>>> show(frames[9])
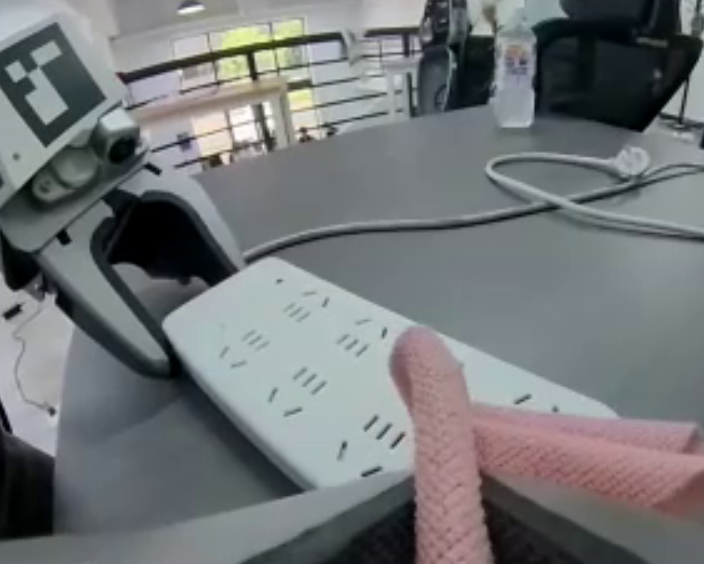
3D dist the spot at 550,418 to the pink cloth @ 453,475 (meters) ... 0.054
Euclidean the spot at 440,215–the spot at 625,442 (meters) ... 0.259
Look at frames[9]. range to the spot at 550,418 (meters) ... 0.114
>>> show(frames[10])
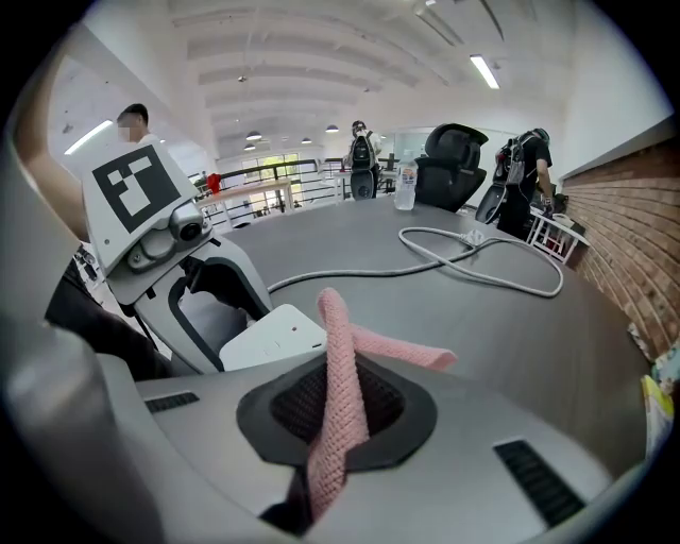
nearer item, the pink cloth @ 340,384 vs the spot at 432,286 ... pink cloth @ 340,384
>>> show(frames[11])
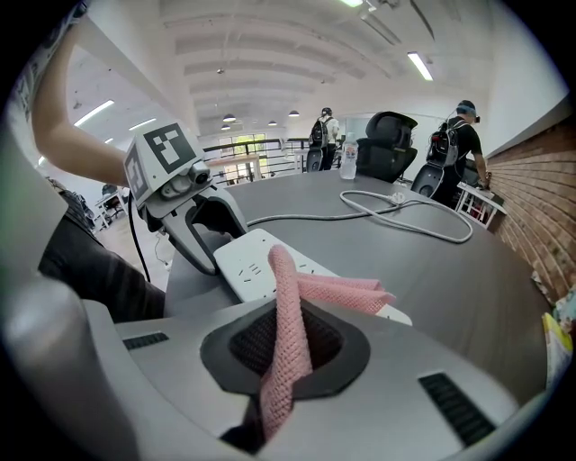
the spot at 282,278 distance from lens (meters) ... 0.100
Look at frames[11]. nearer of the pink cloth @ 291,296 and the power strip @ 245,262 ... pink cloth
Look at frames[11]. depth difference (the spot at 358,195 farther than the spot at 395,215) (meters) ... 0.110
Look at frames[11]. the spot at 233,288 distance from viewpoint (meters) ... 0.128
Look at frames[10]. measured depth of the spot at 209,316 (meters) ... 0.176
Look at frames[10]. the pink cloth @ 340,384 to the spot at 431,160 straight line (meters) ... 0.773
